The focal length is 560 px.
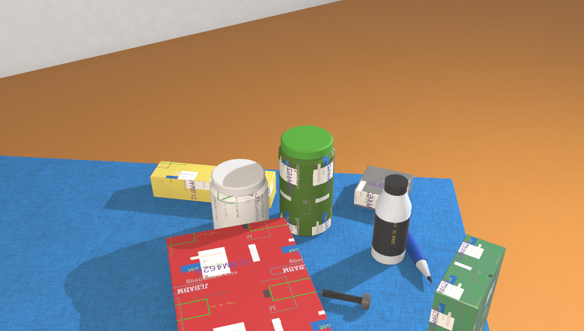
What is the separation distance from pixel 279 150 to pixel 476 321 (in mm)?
367

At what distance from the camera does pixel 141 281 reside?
2.424 feet

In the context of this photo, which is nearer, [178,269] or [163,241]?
[178,269]

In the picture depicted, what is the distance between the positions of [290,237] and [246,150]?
191.1cm

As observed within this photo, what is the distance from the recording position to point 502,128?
2777mm

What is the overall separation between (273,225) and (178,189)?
21.0 centimetres

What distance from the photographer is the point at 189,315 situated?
0.613m

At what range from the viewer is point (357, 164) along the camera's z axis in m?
2.511

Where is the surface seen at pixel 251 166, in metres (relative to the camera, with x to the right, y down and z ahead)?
(-0.057, 0.001, 0.779)

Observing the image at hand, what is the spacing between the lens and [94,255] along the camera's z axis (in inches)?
30.74

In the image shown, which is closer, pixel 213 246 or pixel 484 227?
pixel 213 246

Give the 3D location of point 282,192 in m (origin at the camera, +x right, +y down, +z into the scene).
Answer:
(-0.013, 0.037, 0.785)

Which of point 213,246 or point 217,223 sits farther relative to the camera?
point 217,223

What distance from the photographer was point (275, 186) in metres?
0.891

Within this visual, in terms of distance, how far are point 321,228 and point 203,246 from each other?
0.606 feet

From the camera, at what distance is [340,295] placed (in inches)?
27.47

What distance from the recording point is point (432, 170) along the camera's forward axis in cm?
246.6
